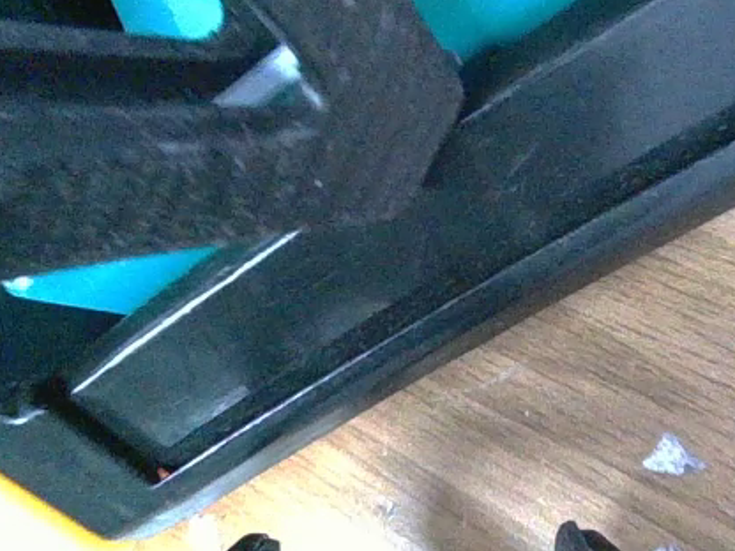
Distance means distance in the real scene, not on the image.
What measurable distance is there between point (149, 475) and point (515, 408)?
0.055m

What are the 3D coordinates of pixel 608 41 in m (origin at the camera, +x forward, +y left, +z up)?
(0.071, -0.025, 0.024)

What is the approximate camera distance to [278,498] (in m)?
0.126

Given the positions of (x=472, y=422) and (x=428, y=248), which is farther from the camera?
(x=472, y=422)

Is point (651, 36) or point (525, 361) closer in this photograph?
point (651, 36)

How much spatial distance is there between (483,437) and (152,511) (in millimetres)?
51

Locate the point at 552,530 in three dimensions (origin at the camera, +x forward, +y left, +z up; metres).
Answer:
(0.100, -0.028, -0.039)

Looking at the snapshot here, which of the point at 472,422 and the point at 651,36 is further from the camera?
the point at 472,422

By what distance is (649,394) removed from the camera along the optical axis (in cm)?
9.8

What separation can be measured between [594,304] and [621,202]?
31mm

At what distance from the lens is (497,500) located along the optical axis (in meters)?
0.106

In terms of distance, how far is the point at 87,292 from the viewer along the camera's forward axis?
0.090 meters

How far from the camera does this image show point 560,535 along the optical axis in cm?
9.3

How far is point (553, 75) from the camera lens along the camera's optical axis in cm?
7.3

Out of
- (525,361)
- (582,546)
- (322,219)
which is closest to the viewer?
(322,219)

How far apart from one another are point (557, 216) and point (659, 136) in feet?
0.045

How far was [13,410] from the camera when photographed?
0.283ft

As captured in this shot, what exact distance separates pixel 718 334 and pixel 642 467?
22 mm

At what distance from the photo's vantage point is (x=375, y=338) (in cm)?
8.5

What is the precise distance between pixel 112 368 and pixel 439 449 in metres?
0.053

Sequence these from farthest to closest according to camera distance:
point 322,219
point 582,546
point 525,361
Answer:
point 525,361 > point 582,546 > point 322,219

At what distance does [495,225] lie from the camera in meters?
0.080

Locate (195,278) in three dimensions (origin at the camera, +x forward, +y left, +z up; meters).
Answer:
(0.086, 0.021, 0.000)
